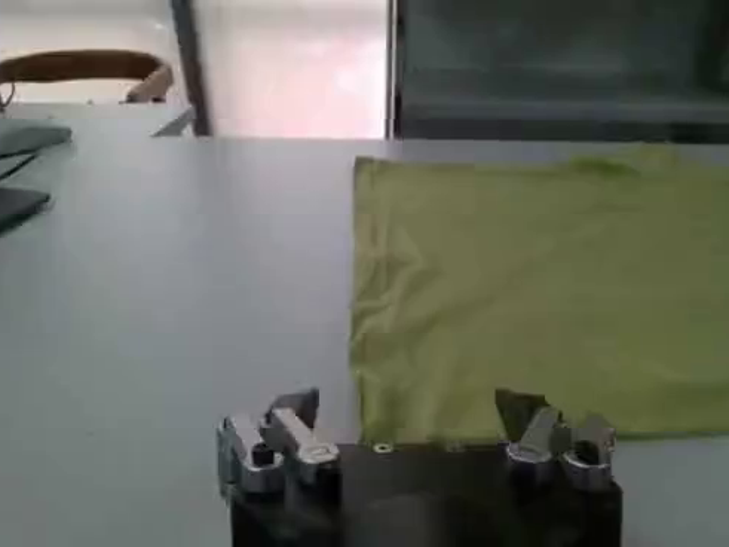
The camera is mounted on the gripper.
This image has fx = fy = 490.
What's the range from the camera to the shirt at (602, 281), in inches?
approx. 14.1 inches

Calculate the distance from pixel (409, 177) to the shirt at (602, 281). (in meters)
approx. 0.252 meters

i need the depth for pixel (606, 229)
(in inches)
approx. 17.1 inches

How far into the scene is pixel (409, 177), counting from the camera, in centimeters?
approx. 54.4 centimeters

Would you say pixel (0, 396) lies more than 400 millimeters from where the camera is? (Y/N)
N

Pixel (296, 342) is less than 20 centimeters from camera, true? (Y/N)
N

